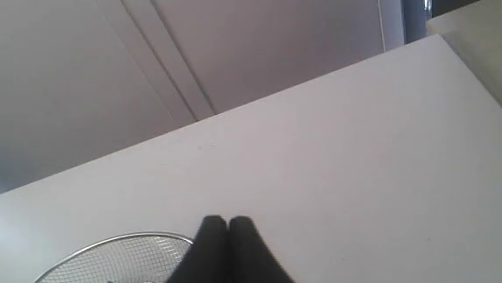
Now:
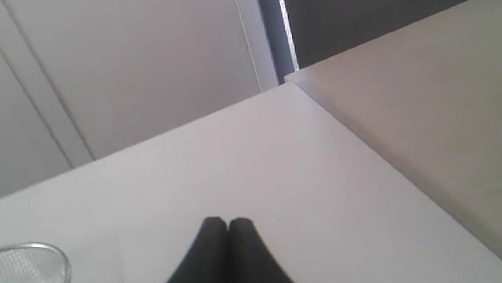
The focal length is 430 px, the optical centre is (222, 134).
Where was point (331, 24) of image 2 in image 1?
out of view
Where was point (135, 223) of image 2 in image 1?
[268, 212]
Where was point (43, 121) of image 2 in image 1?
[150, 50]
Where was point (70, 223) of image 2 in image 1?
[201, 198]
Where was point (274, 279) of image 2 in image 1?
on the gripper
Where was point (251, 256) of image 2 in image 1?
on the gripper
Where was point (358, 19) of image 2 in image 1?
out of view
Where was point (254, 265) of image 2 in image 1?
on the gripper
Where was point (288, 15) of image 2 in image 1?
out of view
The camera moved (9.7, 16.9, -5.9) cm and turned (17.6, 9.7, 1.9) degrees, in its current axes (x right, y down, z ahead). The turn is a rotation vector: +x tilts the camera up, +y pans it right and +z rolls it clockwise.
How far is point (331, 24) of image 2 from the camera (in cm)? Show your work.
Match in image 1: out of view, so can't triangulate
Depth by eye ≈ 110.5 cm
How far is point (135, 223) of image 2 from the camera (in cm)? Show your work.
Match in image 1: (268, 212)
Lens distortion: small
Without the rotation = (268, 212) rotated by (-17.6, -9.7, -1.9) degrees = (201, 360)
Disparity in y = 360 - 223 = 137 px
Pixels from centre = 360 - 134 = 226 px
Depth = (focal length · move down - pixels from centre · move ahead) / disparity = (430 · 16.9 - 226 · (-5.9)) / 137 = (7267 - (-1333.4)) / 137 = 8600.4 / 137 = 62.8 cm
